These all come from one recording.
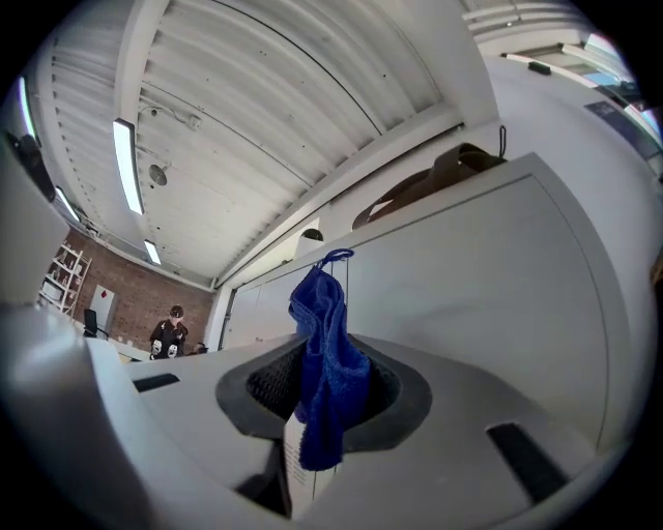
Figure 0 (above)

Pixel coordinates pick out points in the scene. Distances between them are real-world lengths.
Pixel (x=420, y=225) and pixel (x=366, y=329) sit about 5.5 in from each other.
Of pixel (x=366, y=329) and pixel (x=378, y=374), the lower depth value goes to pixel (x=378, y=374).
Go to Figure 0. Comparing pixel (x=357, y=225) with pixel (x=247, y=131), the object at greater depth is pixel (x=247, y=131).
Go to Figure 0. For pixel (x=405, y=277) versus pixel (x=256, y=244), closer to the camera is pixel (x=405, y=277).
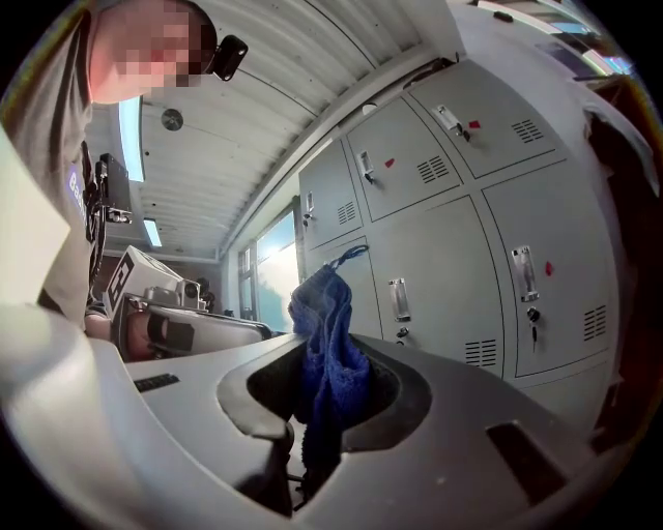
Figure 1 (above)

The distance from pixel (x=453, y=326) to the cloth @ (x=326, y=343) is 13.8 in.
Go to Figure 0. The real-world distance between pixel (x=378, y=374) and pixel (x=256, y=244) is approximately 86.5 in.
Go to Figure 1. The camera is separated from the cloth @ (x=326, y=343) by 3.8 in.
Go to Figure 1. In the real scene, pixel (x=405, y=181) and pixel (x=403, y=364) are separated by 17.8 in, point to point.
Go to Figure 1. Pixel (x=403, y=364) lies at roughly 2.6 in from the camera.
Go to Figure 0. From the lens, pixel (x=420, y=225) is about 6.7 in away.
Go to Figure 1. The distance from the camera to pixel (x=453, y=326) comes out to 11.2 in.
